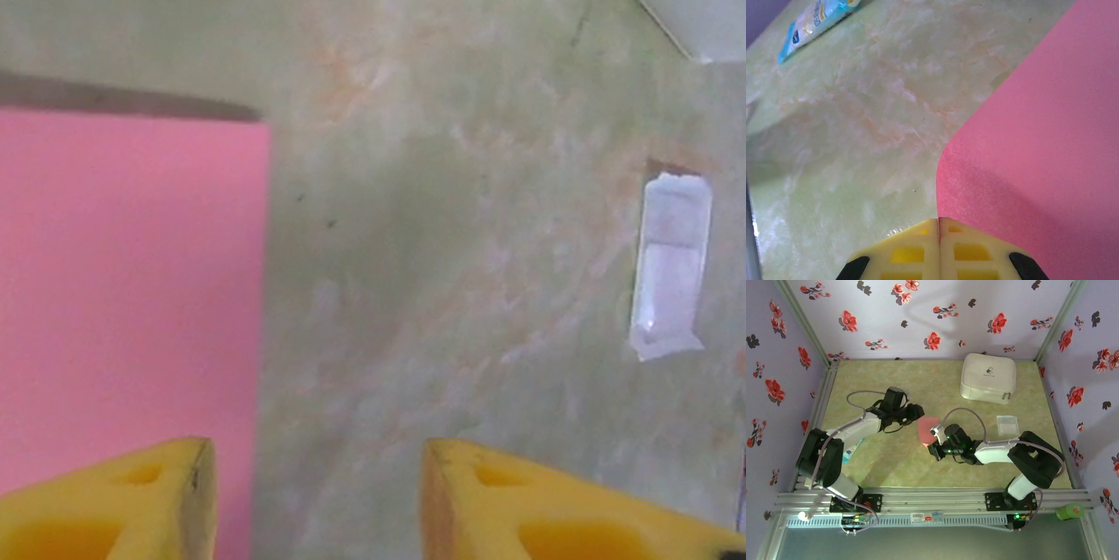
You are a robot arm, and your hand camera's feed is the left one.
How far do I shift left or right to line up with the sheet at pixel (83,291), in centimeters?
Probably 5.9cm to the left.
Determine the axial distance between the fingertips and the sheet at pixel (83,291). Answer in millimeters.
81mm forward.
